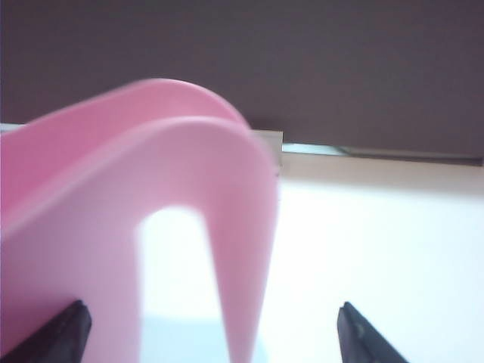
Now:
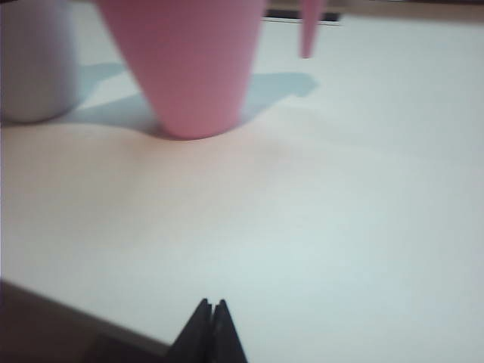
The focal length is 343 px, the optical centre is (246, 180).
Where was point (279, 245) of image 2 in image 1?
out of view
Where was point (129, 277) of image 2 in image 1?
out of view
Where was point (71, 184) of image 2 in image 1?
out of view
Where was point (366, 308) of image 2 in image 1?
out of view
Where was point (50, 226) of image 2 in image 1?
out of view
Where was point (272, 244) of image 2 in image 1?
out of view
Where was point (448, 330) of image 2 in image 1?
out of view
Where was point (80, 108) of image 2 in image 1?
out of view
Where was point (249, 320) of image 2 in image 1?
out of view
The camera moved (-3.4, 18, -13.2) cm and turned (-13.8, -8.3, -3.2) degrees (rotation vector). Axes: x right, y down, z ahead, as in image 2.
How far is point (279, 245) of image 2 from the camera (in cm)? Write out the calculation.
Same point in image 1: out of view, so can't triangulate
Depth by eye ≈ 24.4 cm
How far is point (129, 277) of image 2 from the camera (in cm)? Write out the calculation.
Same point in image 1: out of view, so can't triangulate
Depth by eye ≈ 23.0 cm
